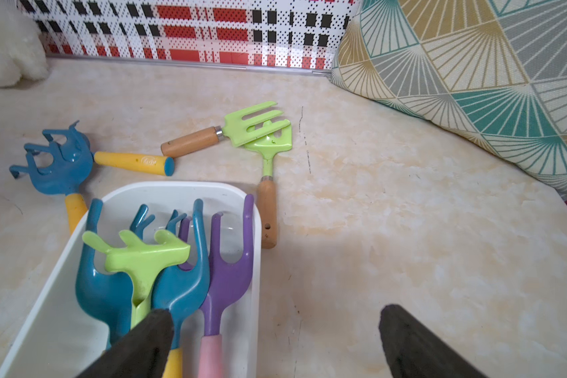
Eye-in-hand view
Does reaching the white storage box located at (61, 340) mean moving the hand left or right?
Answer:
Compared with the jaws, the white storage box located at (61, 340) is off to the left.
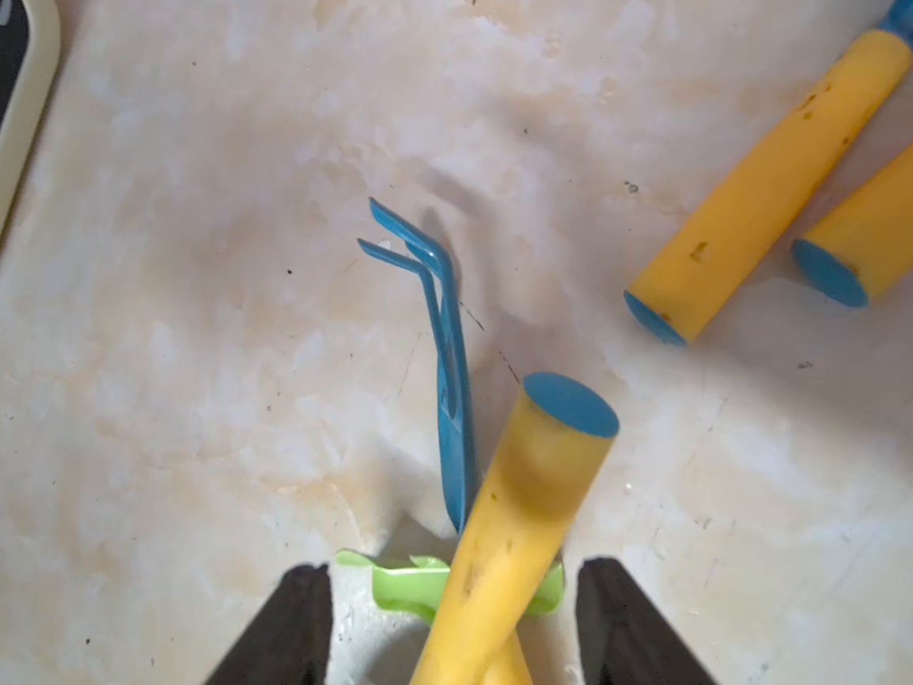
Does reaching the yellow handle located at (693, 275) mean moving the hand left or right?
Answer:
Compared with the jaws, the yellow handle located at (693, 275) is off to the right.
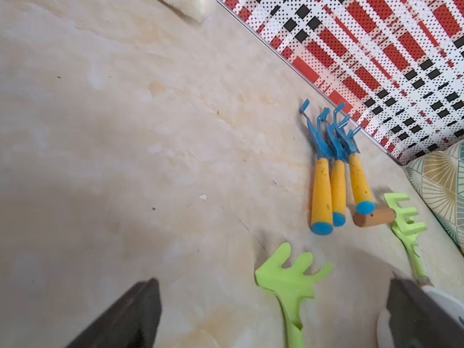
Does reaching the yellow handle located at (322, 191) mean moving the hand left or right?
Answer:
Compared with the jaws, the yellow handle located at (322, 191) is off to the right.
